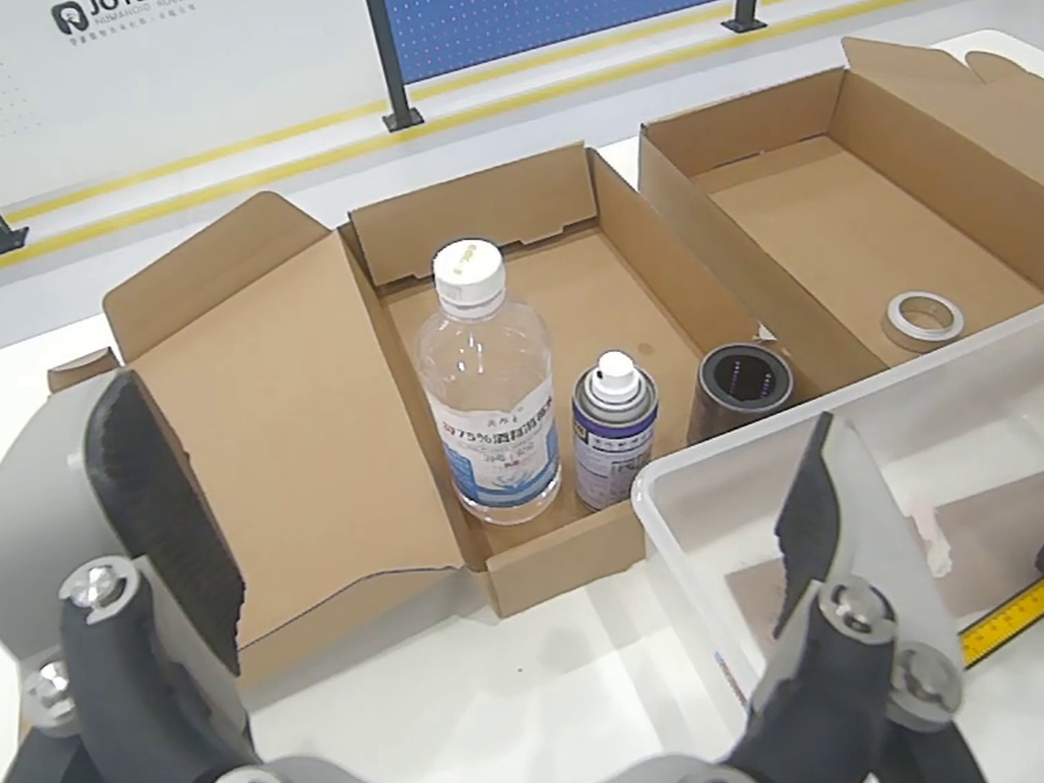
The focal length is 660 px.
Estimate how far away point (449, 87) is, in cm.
248.0
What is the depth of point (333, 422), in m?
0.396
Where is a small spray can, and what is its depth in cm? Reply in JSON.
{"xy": [615, 405], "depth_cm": 32.9}
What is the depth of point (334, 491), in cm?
36.3
